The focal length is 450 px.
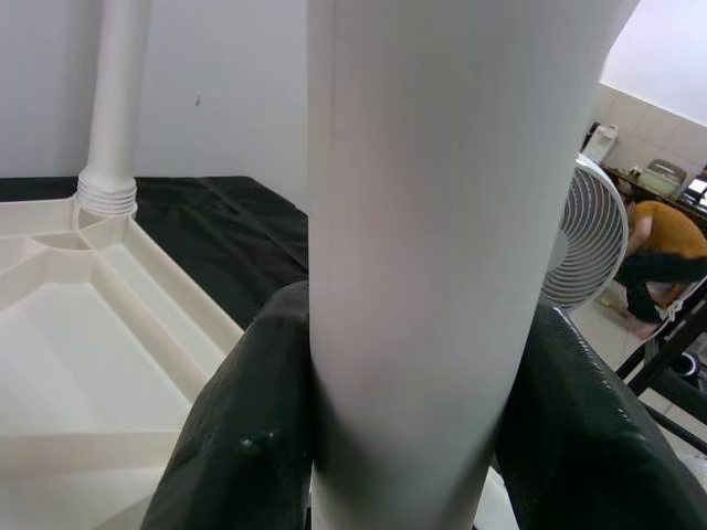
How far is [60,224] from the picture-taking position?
15.34 inches

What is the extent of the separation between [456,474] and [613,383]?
2.5 cm

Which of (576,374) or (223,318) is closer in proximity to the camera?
(576,374)

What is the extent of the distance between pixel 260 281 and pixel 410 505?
0.459m

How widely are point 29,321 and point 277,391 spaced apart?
368 millimetres

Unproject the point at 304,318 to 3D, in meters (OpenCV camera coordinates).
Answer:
(-0.008, 0.008, 0.070)

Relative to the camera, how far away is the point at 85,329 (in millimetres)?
349

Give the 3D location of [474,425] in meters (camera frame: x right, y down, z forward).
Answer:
(0.016, 0.023, 0.063)

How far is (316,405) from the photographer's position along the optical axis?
67 millimetres

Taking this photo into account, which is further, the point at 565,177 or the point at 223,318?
the point at 223,318

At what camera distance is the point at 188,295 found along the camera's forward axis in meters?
0.421

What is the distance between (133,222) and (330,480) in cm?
45.9

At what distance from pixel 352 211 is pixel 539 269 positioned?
2.5 centimetres

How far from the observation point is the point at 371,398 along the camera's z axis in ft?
0.197

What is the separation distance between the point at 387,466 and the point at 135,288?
0.409 m

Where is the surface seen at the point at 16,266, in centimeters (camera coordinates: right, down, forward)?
(-27.0, 0.1, 35.3)

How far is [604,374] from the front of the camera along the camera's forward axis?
6.1 centimetres

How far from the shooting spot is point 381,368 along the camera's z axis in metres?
0.058

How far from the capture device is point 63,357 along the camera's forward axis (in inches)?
12.63

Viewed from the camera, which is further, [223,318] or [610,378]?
[223,318]

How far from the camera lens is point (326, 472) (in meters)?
0.071
